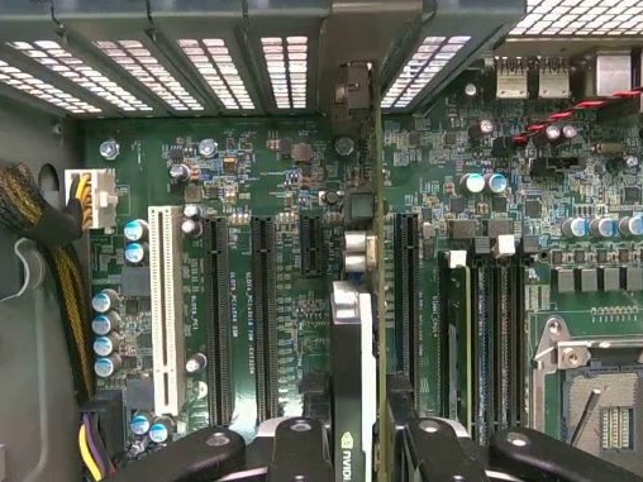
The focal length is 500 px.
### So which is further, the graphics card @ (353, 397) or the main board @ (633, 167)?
the main board

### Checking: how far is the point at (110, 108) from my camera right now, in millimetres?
192 millimetres

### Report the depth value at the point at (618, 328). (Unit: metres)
0.224 metres

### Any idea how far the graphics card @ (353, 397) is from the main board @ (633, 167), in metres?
0.177 metres

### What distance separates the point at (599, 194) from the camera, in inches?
8.7 inches

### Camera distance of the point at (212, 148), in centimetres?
21.5 centimetres

